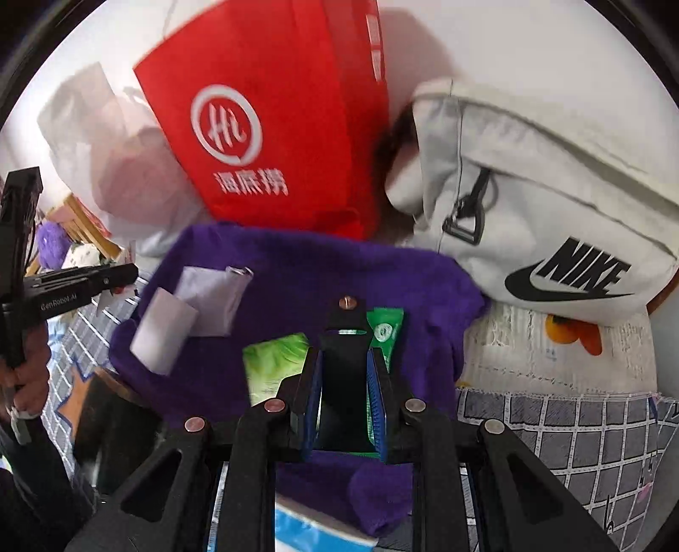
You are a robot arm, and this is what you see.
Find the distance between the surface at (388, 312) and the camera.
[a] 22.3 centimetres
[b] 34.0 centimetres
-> [a] 22.3 centimetres
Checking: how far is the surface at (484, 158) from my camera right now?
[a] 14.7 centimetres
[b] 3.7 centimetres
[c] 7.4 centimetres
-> [a] 14.7 centimetres
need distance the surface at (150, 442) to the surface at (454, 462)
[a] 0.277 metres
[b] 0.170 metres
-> [a] 0.277 metres
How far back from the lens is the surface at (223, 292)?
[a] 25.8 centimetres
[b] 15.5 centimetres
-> [a] 25.8 centimetres
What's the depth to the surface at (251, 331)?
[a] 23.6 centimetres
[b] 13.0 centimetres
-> [a] 23.6 centimetres
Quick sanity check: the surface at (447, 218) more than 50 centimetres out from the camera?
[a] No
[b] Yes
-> [a] No
